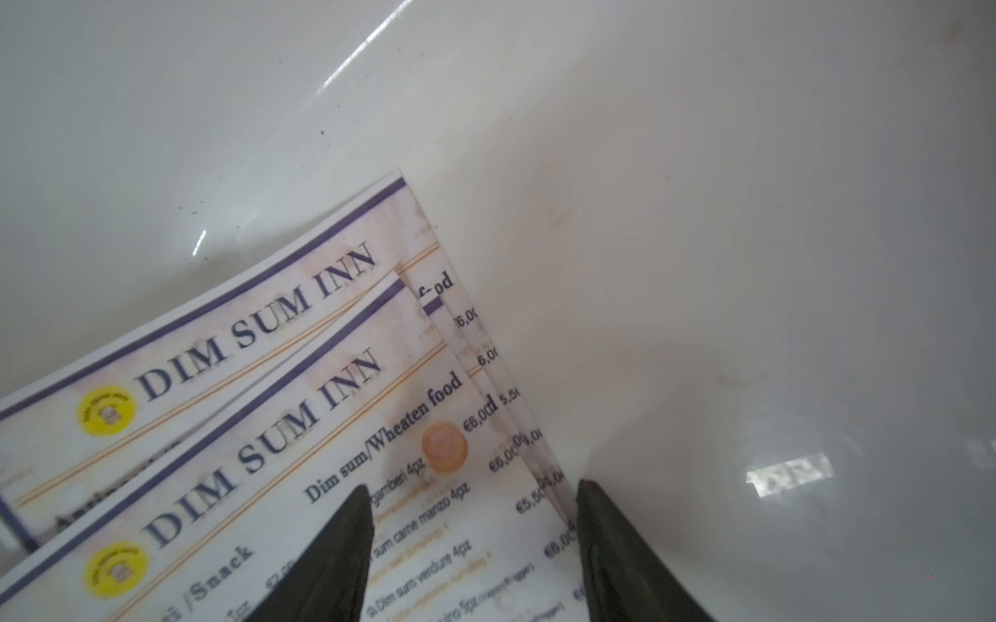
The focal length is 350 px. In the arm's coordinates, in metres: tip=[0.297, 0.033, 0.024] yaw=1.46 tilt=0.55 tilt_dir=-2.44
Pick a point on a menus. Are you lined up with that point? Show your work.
Menus: pixel (327, 379)
Where the gripper would land: (489, 491)
Error right in the image ≈ -0.048 m
Error up in the image ≈ 0.029 m
Image right, in the arm's axes = (cos(yaw), sin(yaw)) = (cos(1.46), sin(1.46)) = (0.111, 0.994)
Image up, in the arm's axes = (-sin(yaw), cos(yaw)) = (-0.994, 0.111)
Move = error right * image right + error up * image up = -0.048 * (0.111, 0.994) + 0.029 * (-0.994, 0.111) = (-0.034, -0.044) m
Target = tip + move = (0.297, 0.033) + (-0.034, -0.044) = (0.263, -0.011) m
Length of the move = sqrt((-0.034)^2 + (-0.044)^2) = 0.056 m
Lined up (within 0.02 m)? 0.056 >= 0.02, so no
